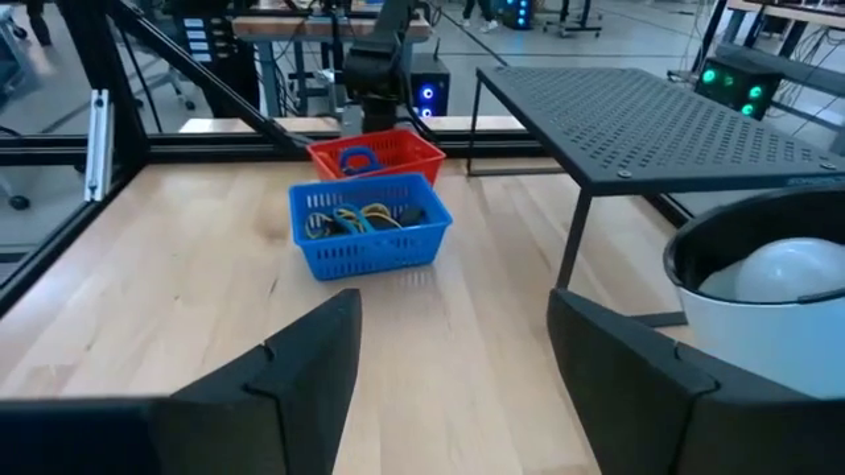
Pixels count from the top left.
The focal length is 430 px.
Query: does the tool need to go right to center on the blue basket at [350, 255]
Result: no
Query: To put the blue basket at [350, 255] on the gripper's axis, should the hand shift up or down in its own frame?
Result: down
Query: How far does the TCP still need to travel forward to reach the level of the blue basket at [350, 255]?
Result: about 285 mm
